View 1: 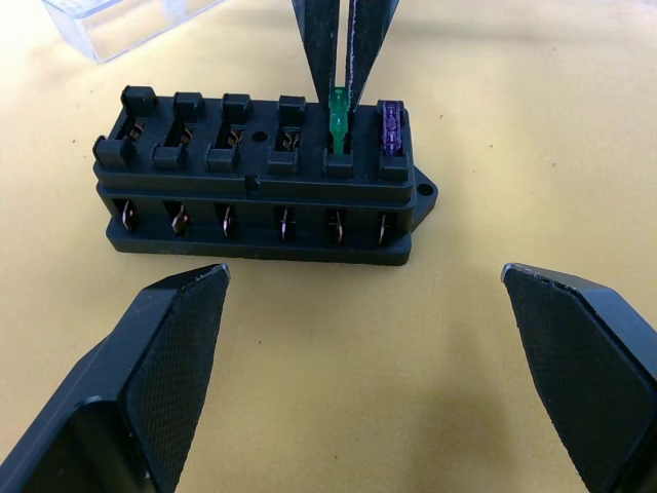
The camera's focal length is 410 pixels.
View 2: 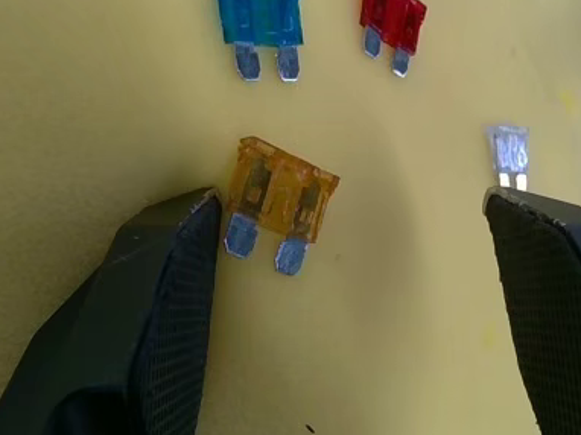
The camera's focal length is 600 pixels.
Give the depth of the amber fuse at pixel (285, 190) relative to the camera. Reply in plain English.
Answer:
Estimated at 10.4 cm.
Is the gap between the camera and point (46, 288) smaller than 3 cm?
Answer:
no
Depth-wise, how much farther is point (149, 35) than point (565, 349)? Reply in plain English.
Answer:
The gap is 2.1 cm.
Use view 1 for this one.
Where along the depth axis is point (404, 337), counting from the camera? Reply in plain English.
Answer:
It's 11.2 cm away.
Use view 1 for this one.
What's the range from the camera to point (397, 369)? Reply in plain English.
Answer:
The depth is 10.7 cm.
